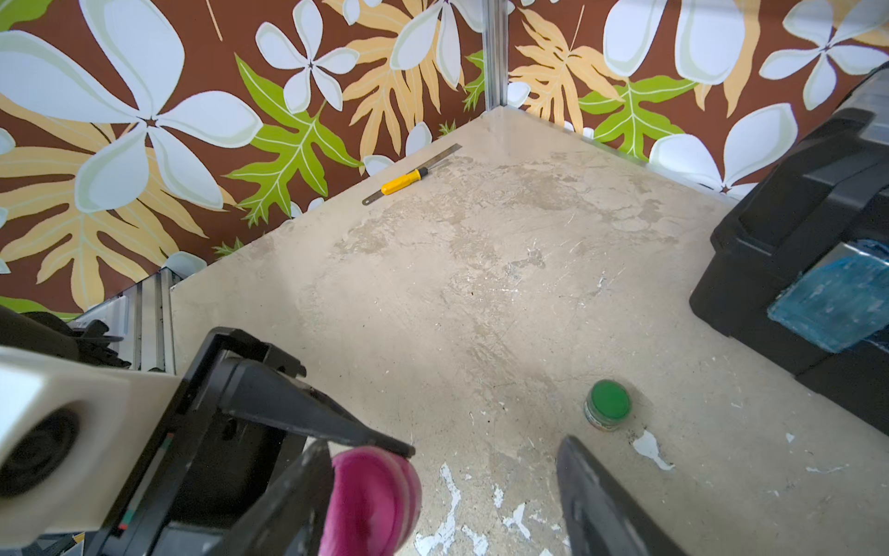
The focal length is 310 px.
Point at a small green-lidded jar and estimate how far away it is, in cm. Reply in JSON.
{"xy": [606, 406], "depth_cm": 26.5}
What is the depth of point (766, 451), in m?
0.257
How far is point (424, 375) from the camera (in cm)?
34.6
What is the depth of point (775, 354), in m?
0.286
